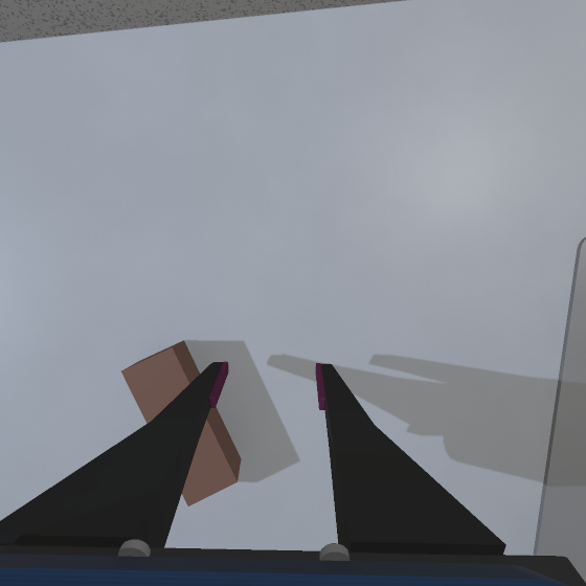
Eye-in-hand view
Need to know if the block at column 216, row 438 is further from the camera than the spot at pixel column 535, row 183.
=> No.
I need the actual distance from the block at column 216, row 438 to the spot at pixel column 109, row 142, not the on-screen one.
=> Approximately 14.1 centimetres.
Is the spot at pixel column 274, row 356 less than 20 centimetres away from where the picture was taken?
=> Yes.
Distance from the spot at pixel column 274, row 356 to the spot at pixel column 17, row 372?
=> Approximately 11.7 centimetres.
